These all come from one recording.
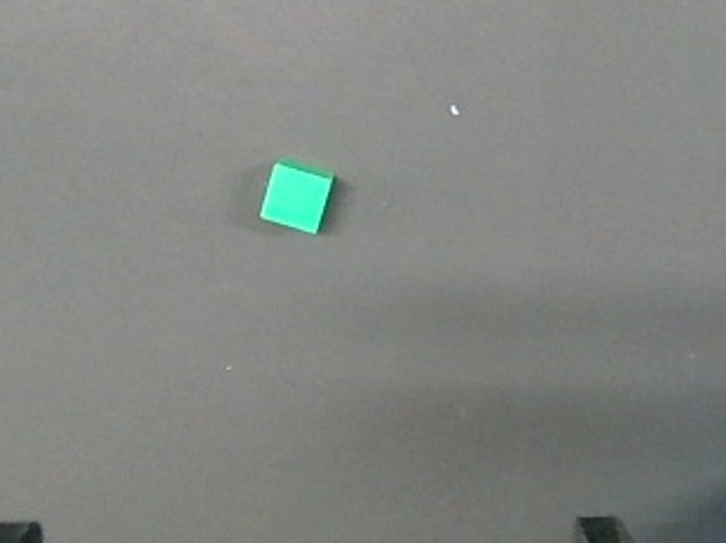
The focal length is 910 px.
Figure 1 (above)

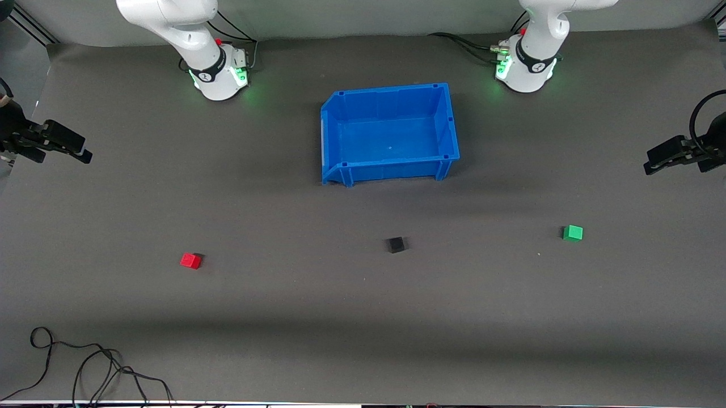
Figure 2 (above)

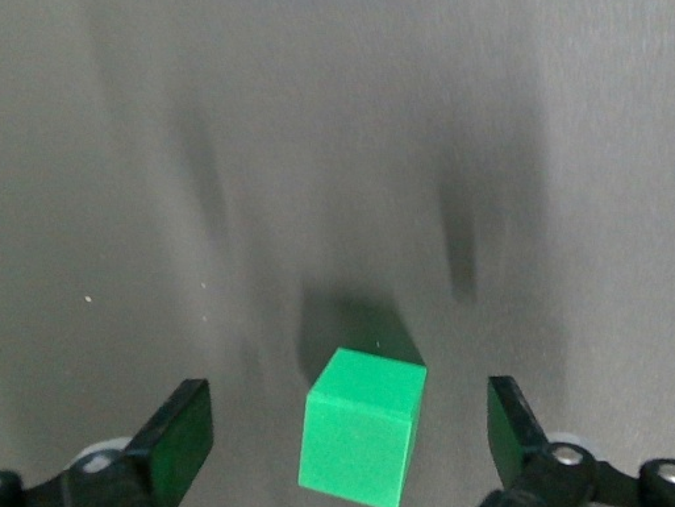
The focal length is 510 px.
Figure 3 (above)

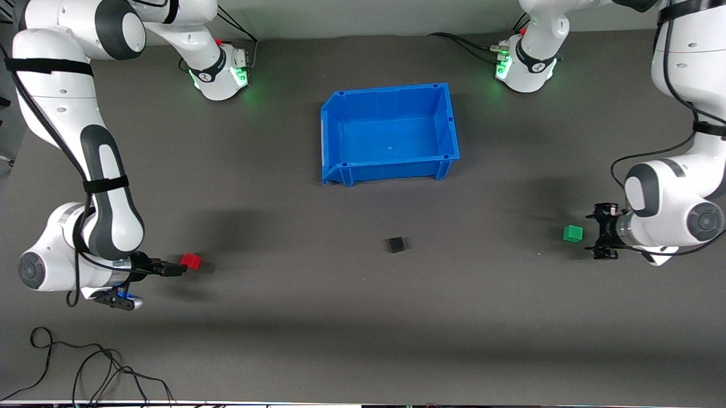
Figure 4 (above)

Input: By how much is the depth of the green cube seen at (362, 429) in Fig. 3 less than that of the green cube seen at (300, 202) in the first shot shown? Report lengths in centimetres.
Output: 41.7 cm
